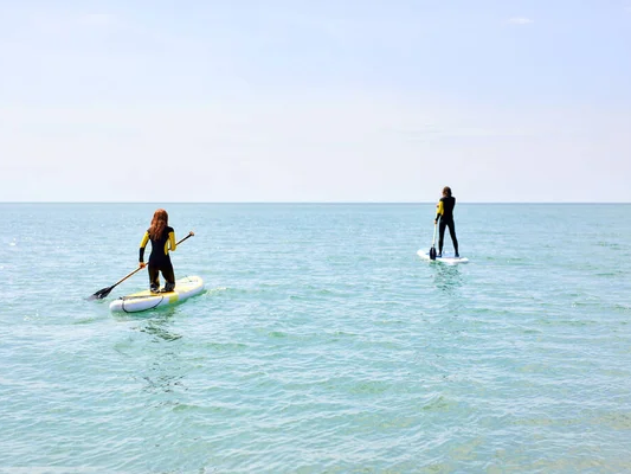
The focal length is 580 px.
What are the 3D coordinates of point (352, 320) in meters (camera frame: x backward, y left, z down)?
(-15.10, -0.96, 2.18)

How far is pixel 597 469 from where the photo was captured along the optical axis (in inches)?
273

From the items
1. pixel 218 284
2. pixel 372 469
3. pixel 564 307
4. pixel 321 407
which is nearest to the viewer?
pixel 372 469

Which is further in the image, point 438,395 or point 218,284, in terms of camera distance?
point 218,284

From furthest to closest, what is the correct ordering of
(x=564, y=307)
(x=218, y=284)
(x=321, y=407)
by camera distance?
(x=218, y=284) → (x=564, y=307) → (x=321, y=407)

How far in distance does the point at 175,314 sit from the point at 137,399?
6860 mm

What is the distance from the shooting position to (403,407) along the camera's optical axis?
29.0 feet

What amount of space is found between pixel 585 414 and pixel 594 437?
32.5 inches

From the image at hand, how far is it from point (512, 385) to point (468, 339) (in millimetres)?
3231

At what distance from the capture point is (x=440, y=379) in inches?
398

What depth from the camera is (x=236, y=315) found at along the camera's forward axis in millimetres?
15835

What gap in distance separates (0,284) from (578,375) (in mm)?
20933

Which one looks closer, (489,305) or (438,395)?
(438,395)

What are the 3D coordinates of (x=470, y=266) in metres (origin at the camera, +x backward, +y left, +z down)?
(-27.21, -7.25, 1.36)

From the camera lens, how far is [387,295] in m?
19.1

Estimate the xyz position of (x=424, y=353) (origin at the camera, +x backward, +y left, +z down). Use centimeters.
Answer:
(-1177, -221, 237)

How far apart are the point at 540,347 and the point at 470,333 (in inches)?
70.1

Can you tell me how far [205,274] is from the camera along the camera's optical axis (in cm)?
2592

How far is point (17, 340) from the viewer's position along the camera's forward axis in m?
13.1

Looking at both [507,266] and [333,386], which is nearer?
[333,386]

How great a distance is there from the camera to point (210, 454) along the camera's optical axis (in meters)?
7.29

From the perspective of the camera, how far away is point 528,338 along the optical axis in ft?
42.6

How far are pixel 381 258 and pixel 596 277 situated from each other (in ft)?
39.1
